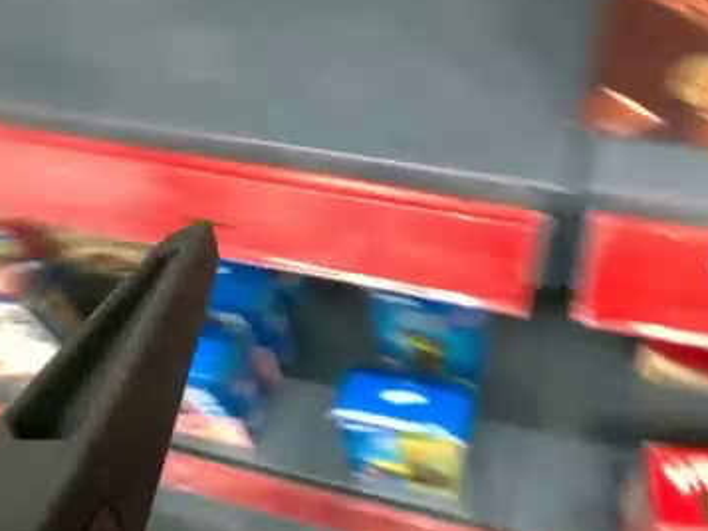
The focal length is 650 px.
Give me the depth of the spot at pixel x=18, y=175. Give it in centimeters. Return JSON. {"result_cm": 27.9}
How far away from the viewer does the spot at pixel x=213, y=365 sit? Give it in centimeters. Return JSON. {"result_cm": 48.0}
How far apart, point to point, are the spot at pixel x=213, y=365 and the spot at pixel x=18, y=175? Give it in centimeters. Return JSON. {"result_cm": 23.1}
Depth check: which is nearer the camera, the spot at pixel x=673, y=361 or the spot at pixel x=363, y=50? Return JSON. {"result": "spot at pixel x=363, y=50"}
